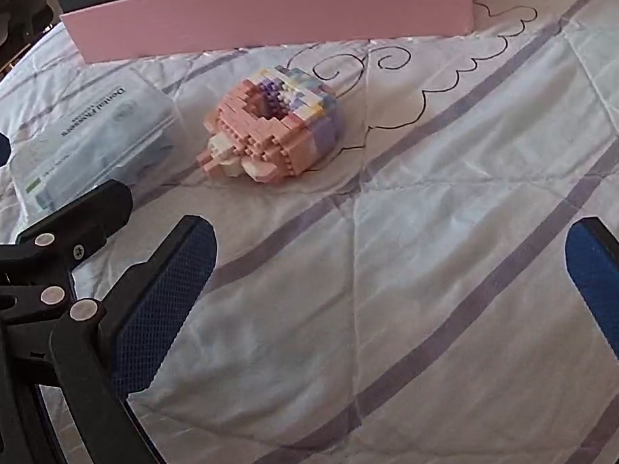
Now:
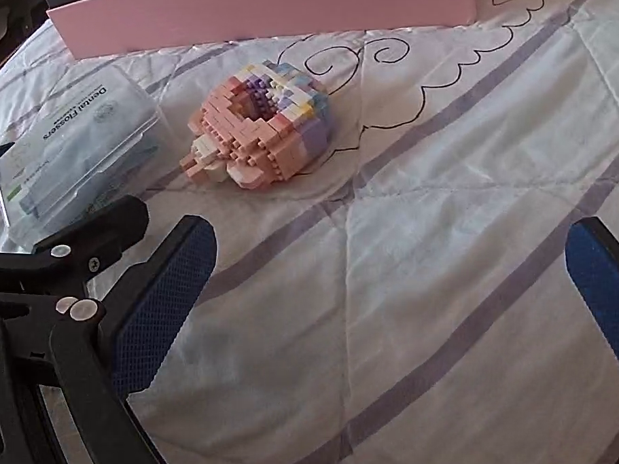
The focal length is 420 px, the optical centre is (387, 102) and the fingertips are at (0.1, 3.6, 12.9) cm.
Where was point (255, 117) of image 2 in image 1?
[269, 117]
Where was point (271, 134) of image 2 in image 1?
[284, 132]
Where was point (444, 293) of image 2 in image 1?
[445, 276]
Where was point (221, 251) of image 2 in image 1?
[226, 248]
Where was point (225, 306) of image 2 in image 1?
[238, 292]
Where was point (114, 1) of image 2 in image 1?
[125, 9]
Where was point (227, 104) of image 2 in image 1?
[242, 104]
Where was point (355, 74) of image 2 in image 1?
[360, 79]
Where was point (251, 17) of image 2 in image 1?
[259, 26]
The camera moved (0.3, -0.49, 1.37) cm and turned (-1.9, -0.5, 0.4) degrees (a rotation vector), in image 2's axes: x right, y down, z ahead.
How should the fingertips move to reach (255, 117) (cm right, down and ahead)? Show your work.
Match in image 1: (269, 117)
Lens distortion: small
Corrected for the turn = (269, 117) rotated by (1.9, 0.5, -0.4) degrees = (273, 104)
Disparity in x = 273 - 255 = 18 px
Pixels from centre = 273 - 387 = -114 px
Depth = (focal length * move right - pixels from centre * move ahead) / disparity = (420 * 0.3 - (-114) * 1.37) / 18 = (126 - (-156.18)) / 18 = 282.18 / 18 = 15.7 cm
Right of the camera ≈ -5.1 cm
Down from the camera ≈ 0.6 cm
From the fingertips = (right, down, depth) - fingertips = (-5.1, 0.6, 15.7) - (0.1, 3.6, 12.9) = (-5.2, -3.0, 2.8) cm
Between the fingers? no
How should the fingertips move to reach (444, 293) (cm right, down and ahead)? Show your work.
Match in image 1: (445, 276)
Lens distortion: too large to triangulate
Estimated depth ≈ 11.7 cm
Right of the camera ≈ 1.7 cm
Down from the camera ≈ 5.8 cm
From the fingertips = (right, down, depth) - fingertips = (1.7, 5.8, 11.7) - (0.1, 3.6, 12.9) = (1.6, 2.2, -1.2) cm
Between the fingers? maybe
